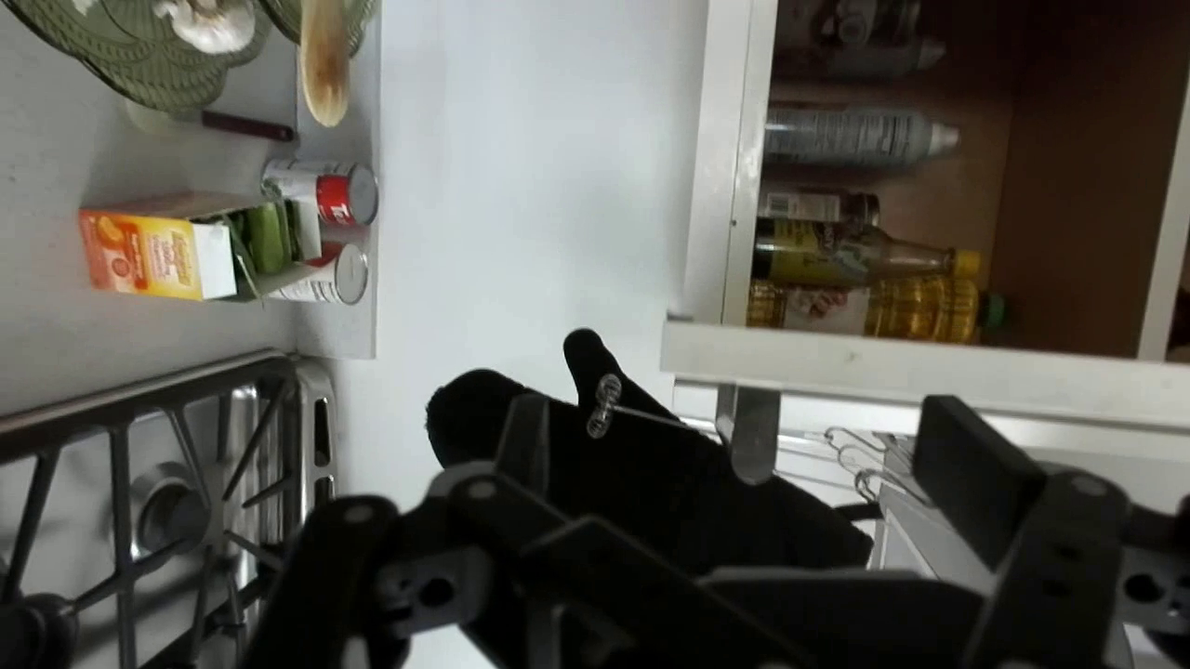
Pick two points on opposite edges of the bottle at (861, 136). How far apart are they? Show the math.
True size ≈ 5.2 cm
Endpoints: (861, 165), (862, 108)
Size in pixels = √((862 - 861)² + (165 - 108)²) = 57 px
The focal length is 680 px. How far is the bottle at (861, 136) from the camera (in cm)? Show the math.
Distance = focal length × true size / size in pixels = 680 × 5.2 / 57 = 62.0 cm
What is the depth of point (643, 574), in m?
0.088
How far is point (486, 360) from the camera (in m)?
0.877
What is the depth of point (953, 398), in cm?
15.0
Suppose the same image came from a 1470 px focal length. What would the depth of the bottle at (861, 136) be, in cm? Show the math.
Distance = focal length × true size / size in pixels = 1470 × 5.2 / 57 = 134.1 cm
